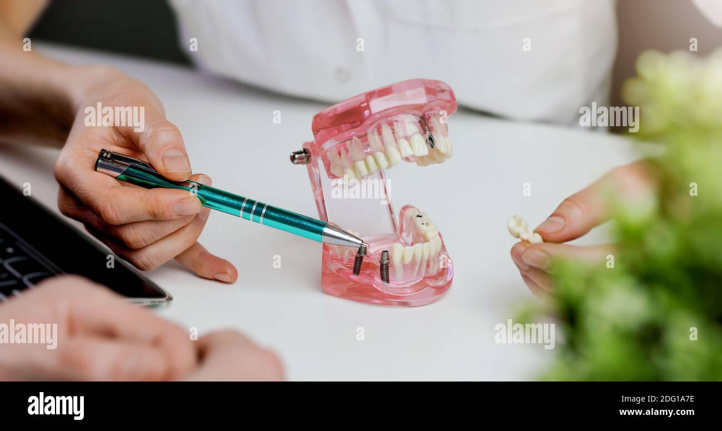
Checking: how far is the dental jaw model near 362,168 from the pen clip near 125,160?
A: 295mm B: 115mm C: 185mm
B
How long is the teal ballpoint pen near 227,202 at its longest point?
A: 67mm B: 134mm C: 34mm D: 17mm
B
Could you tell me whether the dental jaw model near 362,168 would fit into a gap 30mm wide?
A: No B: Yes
A
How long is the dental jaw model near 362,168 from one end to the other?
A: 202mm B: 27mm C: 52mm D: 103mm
D
